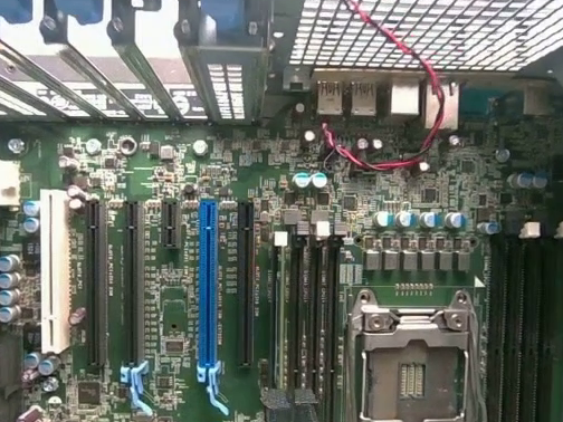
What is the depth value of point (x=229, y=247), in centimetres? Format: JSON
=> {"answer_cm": 24.4}
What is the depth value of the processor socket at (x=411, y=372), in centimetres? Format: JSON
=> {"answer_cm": 24.7}
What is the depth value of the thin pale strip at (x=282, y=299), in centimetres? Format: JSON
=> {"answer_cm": 22.8}
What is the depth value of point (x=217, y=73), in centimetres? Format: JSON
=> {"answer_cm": 15.8}
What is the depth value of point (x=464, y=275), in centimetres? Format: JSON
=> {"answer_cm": 25.3}
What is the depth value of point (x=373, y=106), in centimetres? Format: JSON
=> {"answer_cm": 23.5}
